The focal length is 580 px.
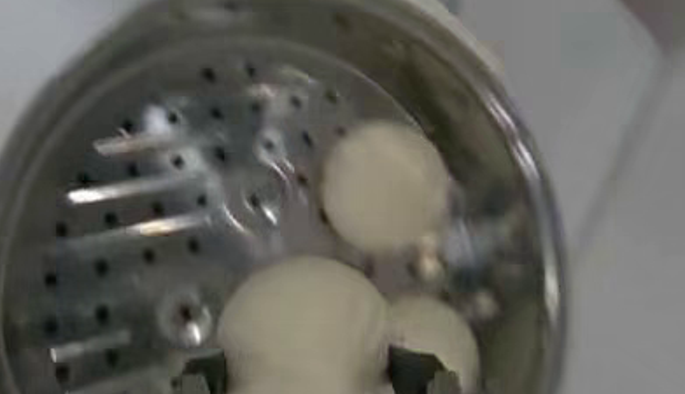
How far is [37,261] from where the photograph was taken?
0.264m

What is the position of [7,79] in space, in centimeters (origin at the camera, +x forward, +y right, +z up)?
(40.2, -24.4, 8.6)

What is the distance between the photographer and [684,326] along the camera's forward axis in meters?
0.503

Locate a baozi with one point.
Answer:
(302, 330)

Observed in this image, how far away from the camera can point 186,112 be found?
31.0 cm

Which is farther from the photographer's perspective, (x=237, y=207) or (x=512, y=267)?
(x=512, y=267)

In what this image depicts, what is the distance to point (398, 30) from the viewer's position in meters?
0.304

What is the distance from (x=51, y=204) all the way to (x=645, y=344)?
0.487m

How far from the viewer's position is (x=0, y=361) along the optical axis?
21.3cm

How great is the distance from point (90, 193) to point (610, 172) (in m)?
0.572

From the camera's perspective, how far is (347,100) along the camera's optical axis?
1.171 ft

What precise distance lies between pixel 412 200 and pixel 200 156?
0.119 m

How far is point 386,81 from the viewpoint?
35.1 centimetres

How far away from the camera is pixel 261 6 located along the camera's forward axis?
0.285m

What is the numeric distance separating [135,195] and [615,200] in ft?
1.761

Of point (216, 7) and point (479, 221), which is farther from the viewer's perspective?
point (479, 221)

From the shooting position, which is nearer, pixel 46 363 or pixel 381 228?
pixel 46 363

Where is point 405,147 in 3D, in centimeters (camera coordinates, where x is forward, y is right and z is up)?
(32.5, 3.4, 2.6)
